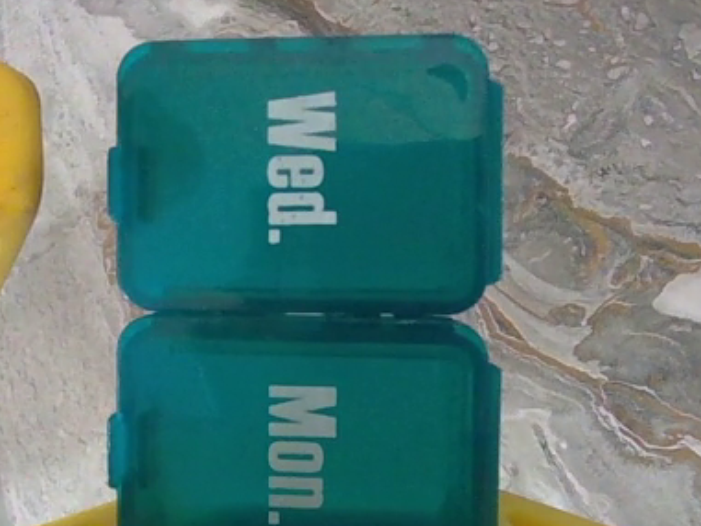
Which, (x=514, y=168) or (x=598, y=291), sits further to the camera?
(x=514, y=168)

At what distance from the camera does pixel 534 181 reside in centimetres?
22.0

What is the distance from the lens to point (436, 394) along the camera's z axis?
0.240 ft

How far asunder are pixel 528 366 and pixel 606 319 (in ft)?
0.08

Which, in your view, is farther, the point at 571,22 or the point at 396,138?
the point at 571,22

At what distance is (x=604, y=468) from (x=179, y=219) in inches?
6.09

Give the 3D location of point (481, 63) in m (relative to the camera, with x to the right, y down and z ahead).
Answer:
(0.013, -0.020, 0.073)

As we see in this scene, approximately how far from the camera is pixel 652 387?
191 mm

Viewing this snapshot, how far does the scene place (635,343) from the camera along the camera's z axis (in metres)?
0.20

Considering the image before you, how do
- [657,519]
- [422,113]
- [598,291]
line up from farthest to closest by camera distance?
1. [598,291]
2. [657,519]
3. [422,113]

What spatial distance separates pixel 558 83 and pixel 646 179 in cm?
4.1

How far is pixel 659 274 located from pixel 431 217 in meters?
0.15

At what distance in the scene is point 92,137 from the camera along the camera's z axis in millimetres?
312

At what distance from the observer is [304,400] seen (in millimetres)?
73

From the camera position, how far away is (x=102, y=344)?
277mm

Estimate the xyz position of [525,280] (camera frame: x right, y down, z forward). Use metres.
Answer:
(0.050, 0.005, 0.213)

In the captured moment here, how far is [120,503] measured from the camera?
2.95 inches

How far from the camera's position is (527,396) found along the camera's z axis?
0.669 feet

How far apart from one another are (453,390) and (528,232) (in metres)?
0.15

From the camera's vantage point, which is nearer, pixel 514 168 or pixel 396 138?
pixel 396 138

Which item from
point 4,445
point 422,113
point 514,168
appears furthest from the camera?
point 4,445

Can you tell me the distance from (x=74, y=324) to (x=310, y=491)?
23.9cm

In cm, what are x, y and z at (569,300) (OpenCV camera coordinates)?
(6.1, 1.1, 20.6)
